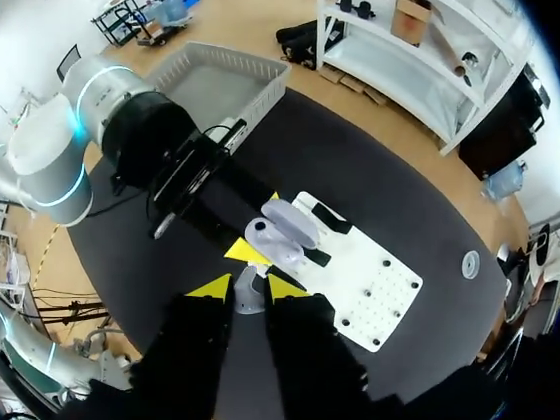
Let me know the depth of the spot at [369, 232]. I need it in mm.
351 mm
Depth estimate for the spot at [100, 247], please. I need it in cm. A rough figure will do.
36 cm
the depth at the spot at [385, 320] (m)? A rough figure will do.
0.31 m
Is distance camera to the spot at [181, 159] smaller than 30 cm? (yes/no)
Yes
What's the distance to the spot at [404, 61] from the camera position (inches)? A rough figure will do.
47 in
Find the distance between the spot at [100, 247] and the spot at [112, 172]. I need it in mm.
190 mm
